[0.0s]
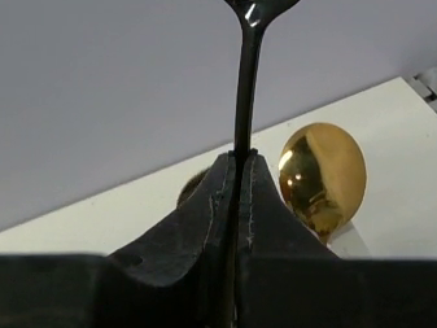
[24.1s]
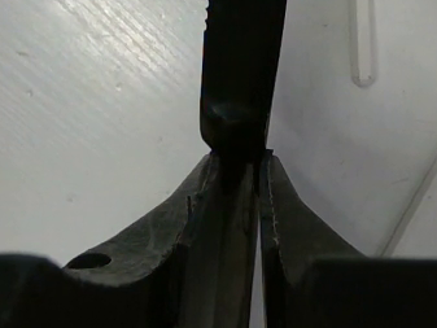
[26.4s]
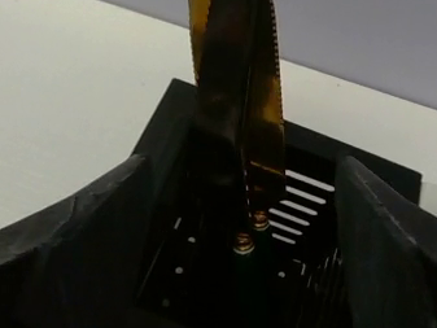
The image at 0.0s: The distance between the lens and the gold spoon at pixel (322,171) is 20.6 centimeters.
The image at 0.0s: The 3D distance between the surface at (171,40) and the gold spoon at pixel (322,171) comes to 16.8 centimeters.
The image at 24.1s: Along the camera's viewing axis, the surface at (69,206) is 20.5 centimeters out.
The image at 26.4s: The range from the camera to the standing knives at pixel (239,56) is 16.4 centimeters.
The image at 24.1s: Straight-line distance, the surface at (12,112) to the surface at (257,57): 11.2 centimeters.
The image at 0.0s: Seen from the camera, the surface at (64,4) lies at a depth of 28.5 centimeters.
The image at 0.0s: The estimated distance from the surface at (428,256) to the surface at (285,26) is 19.2 centimeters.
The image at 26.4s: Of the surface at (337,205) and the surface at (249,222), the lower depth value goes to the surface at (337,205).
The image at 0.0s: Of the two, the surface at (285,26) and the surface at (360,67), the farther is the surface at (360,67).
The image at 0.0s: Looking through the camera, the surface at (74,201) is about 41.2 centimeters away.
